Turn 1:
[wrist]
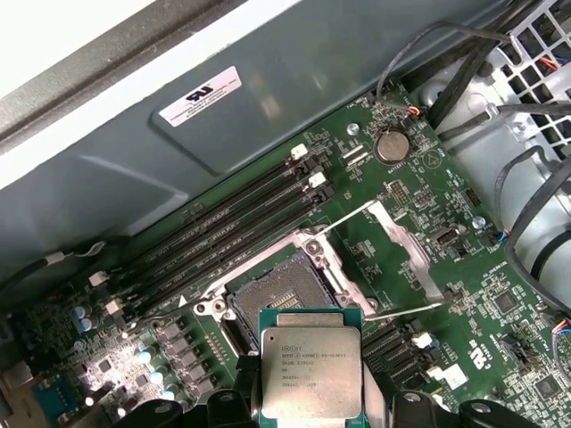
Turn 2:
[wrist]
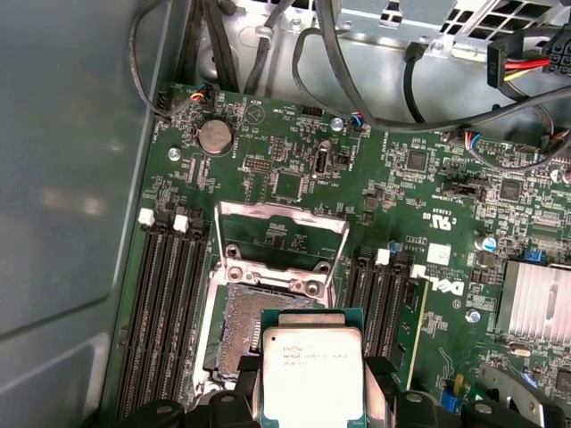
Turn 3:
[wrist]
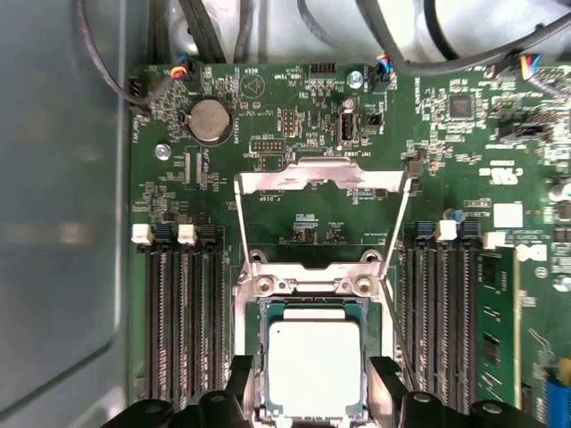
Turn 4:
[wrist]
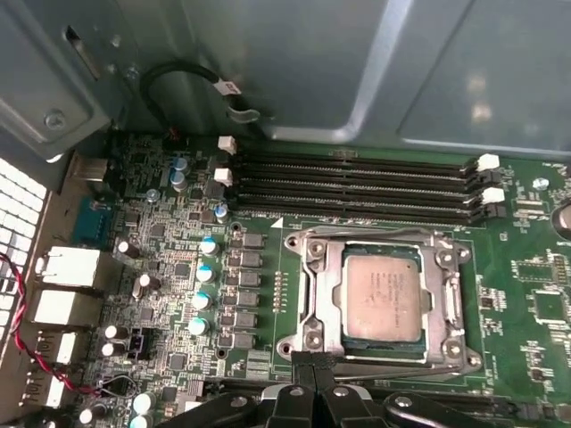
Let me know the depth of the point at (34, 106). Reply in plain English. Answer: Approximately 0.131 meters.
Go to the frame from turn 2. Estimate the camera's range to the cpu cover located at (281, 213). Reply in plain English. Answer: Close to 0.208 meters.
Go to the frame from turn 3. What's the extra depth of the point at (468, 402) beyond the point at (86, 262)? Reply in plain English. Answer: Looks like 0.023 meters.
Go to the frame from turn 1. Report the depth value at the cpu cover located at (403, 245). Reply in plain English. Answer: 0.227 meters, roughly.
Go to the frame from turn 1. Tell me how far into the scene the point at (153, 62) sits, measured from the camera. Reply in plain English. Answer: Depth: 0.084 meters.
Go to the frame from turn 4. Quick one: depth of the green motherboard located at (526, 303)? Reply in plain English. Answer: Estimated at 0.187 meters.
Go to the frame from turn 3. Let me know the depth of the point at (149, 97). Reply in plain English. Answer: Approximately 0.158 meters.
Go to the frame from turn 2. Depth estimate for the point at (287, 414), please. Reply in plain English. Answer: 0.136 meters or so.
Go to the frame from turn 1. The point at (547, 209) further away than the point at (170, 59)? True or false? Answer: True
